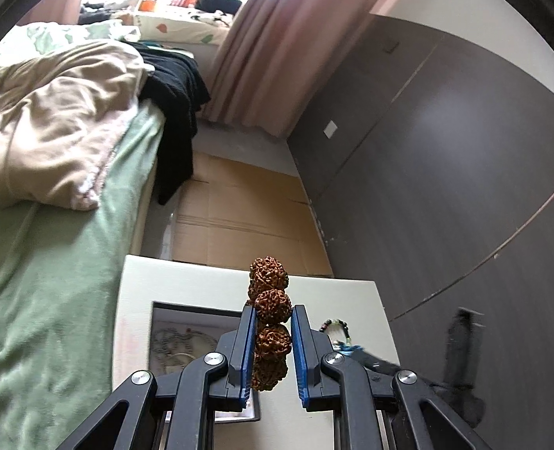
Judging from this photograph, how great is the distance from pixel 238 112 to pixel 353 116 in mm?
715

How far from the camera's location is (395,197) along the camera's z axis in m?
0.807

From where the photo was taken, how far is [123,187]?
13.15 inches

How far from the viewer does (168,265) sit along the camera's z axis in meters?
0.280

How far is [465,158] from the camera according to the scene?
563 mm

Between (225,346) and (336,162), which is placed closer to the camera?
(225,346)

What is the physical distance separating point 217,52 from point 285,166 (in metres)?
0.818

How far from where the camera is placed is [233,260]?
0.865 metres

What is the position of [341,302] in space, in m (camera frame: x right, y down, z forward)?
(0.107, 0.126, 0.372)

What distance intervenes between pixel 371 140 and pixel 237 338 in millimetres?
1053

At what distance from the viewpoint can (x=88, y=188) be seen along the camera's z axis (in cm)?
25.8

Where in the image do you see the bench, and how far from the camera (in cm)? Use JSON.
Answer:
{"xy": [310, 440], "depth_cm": 20.3}

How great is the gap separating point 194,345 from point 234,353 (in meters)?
0.183

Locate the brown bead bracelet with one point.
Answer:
(270,322)

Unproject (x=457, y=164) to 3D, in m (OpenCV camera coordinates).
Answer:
(0.569, -0.210, 0.590)

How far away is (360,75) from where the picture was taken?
1.052 m

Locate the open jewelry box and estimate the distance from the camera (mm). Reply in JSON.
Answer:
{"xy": [192, 341], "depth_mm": 228}

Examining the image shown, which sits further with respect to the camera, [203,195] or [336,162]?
[336,162]

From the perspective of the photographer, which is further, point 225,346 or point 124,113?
point 124,113

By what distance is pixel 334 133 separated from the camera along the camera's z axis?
120.6 centimetres
